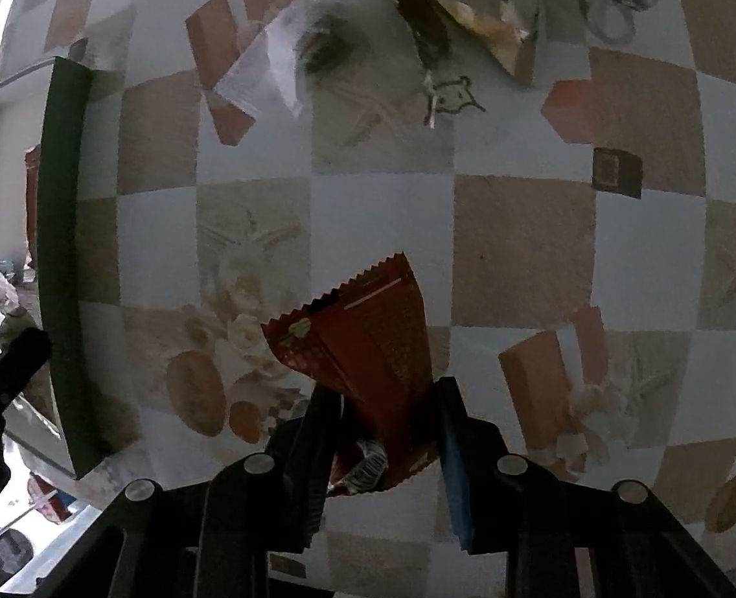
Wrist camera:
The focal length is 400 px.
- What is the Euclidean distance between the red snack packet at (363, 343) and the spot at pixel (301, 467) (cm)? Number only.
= 3.4
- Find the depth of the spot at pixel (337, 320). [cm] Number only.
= 9.7
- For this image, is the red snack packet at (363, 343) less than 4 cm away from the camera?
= No.
